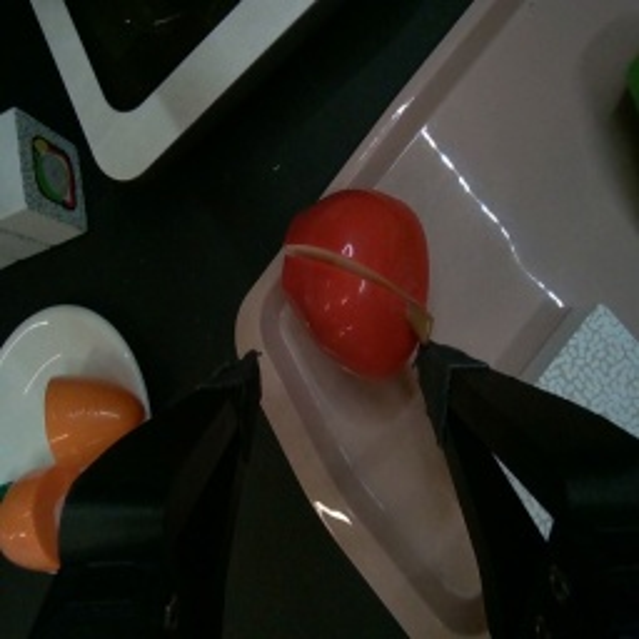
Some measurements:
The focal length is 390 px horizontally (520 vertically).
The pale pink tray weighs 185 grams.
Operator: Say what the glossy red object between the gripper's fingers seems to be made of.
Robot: It seems to be made of shiny plastic.
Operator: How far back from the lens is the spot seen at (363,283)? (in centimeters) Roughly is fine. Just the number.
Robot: 13
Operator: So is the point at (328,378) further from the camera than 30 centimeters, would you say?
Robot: nope
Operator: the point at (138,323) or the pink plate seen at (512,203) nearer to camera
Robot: pink plate seen at (512,203)
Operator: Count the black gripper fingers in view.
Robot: Two fingers
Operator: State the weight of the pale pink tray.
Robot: 185 grams
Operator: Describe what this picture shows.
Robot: A black gripper is positioned around a glossy red toy with a tan band on a pale pink tray, with orange toy pieces by a white dish and patterned blocks nearby on a dark surface.
